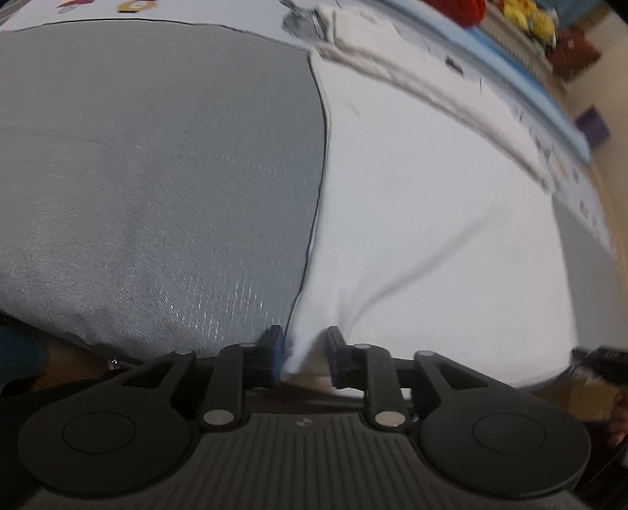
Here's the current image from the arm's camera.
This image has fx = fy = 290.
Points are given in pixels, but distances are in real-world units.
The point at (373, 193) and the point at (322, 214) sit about 5.6 cm from each other.
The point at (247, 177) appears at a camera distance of 20.6 cm.
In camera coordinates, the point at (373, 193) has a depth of 24.1 cm.
